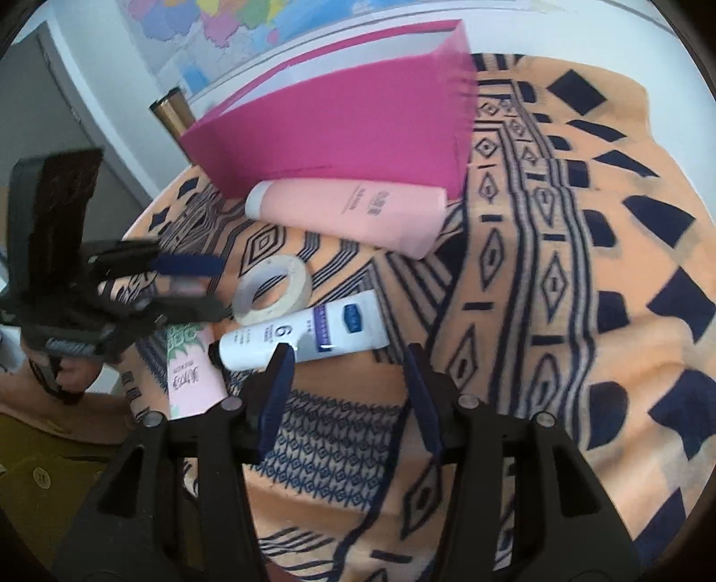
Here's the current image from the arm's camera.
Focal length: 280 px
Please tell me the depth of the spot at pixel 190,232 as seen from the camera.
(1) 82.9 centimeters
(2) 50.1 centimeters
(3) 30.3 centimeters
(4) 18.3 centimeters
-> (3) 30.3 centimeters
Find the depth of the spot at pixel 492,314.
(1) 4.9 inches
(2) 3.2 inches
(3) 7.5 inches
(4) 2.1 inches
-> (1) 4.9 inches
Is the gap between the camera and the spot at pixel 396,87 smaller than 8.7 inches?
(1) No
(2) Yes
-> (2) Yes
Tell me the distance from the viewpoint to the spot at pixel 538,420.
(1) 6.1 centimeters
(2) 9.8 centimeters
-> (1) 6.1 centimeters
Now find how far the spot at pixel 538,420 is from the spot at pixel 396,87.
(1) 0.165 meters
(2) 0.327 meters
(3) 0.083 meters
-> (1) 0.165 meters
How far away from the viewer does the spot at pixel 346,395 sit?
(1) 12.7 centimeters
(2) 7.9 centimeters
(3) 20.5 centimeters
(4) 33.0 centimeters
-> (1) 12.7 centimeters
